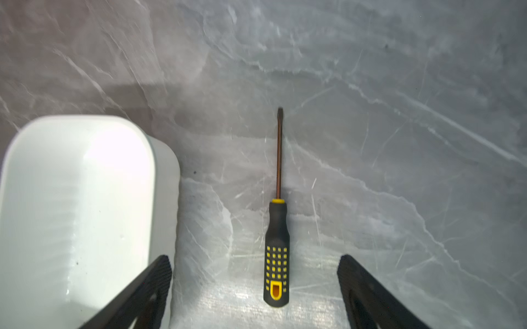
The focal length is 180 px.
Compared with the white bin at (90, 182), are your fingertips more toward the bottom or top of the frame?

Bottom

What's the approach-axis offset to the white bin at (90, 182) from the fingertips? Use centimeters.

13.9 cm

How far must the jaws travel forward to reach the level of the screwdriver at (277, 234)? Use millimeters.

74 mm

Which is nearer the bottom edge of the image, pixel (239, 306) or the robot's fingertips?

Pixel (239, 306)

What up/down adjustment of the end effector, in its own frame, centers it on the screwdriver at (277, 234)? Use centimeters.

Down: 5.6 cm

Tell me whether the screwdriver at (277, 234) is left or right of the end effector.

Right

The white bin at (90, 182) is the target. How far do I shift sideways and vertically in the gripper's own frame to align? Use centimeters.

Left: 22.1 cm, then down: 4.0 cm

